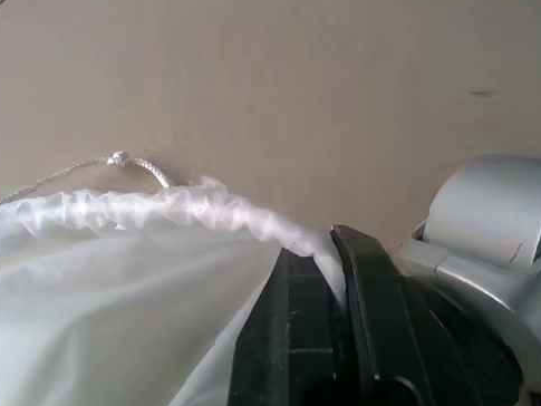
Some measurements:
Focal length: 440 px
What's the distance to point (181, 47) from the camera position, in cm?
24.1 centimeters.
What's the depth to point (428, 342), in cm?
6.0 centimeters.
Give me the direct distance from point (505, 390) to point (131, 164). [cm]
17.0 centimeters.
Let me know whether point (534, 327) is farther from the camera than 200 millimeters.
Nope.
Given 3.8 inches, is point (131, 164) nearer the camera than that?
Nope.
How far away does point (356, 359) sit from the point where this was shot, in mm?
62 millimeters.
